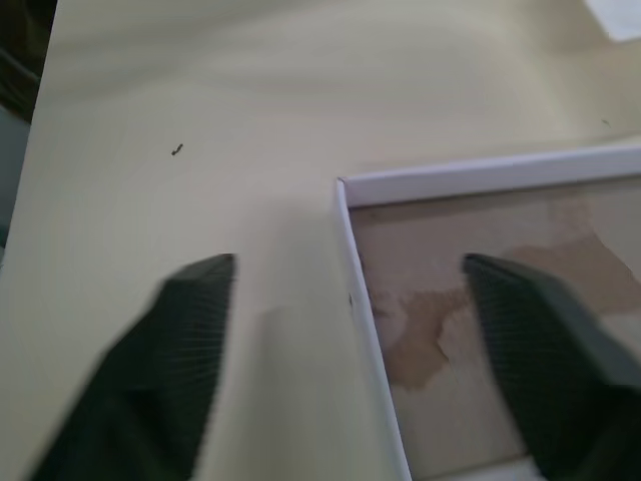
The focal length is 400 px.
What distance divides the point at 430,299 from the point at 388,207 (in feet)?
0.114

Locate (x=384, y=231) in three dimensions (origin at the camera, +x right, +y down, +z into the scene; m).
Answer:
(0.024, -0.003, 0.136)

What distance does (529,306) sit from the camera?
0.072 metres

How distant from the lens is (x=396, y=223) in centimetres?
13.8

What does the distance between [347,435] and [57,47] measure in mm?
192

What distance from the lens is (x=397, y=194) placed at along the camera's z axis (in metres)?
0.141

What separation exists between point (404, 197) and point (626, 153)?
0.094m

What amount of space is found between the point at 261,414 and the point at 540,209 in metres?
0.122

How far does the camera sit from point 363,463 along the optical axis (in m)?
0.105

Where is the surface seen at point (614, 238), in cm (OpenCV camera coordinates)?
(11.2, 0.0, 14.6)

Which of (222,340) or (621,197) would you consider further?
(621,197)

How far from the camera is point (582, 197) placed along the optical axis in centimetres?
15.2

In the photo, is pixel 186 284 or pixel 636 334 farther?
pixel 636 334

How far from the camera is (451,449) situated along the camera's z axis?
109mm

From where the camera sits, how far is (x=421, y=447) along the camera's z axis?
0.109 m

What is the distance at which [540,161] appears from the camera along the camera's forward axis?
0.485 feet

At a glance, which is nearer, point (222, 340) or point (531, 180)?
point (222, 340)

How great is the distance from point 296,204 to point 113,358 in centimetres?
8.4

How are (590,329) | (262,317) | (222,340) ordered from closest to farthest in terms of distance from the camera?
(590,329) → (222,340) → (262,317)

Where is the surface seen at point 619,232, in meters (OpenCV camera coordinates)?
(0.115, -0.003, 0.147)

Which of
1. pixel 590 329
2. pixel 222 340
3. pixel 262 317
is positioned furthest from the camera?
pixel 262 317

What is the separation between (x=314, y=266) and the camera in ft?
0.424

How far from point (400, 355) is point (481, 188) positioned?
0.071 meters
